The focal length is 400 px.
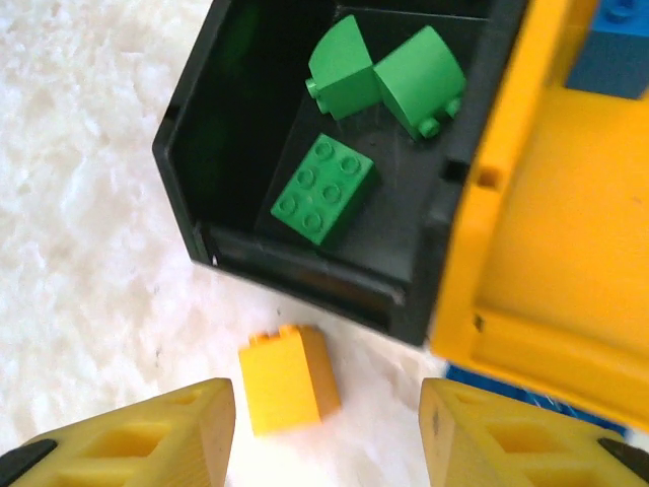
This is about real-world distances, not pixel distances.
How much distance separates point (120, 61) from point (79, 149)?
72 millimetres

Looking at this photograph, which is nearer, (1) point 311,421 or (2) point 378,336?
(1) point 311,421

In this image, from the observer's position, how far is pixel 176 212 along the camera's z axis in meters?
0.177

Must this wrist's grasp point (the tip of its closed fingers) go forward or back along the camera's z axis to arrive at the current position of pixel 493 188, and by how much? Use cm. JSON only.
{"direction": "forward", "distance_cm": 2.0}

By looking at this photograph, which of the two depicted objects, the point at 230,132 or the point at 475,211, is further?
the point at 230,132

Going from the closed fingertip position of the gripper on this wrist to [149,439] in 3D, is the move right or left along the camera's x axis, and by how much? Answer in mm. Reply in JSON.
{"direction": "left", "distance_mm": 32}

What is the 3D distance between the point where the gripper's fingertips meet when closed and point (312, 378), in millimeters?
80

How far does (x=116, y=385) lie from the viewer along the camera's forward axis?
0.236 meters

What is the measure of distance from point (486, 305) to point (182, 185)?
14.2cm

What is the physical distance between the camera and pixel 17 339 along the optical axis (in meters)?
0.268

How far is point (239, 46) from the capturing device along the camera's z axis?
0.572 ft

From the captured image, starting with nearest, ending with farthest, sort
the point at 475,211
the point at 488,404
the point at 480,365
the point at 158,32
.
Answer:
1. the point at 488,404
2. the point at 475,211
3. the point at 480,365
4. the point at 158,32

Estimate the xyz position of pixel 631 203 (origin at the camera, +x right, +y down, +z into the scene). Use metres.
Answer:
(0.130, -0.019, 0.168)

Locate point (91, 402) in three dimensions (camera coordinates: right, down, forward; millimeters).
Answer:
(-141, 93, 239)

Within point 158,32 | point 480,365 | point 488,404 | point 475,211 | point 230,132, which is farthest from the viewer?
point 158,32

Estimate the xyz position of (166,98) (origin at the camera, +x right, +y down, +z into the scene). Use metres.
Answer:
(-0.107, -0.101, 0.269)

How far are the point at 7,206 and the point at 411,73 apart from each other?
306 millimetres

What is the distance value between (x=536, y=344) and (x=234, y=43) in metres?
0.167

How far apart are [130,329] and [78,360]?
43 millimetres

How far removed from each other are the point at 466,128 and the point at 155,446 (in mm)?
113

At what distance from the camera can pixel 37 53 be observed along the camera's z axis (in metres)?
0.324

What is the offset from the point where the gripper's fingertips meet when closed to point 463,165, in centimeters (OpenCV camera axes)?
(4.1, -6.0, 2.4)

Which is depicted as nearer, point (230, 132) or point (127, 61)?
point (230, 132)

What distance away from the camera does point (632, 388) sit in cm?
12.5

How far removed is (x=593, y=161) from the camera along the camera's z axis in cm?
17.5

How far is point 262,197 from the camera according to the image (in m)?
0.223

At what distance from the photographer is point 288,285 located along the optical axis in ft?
0.582
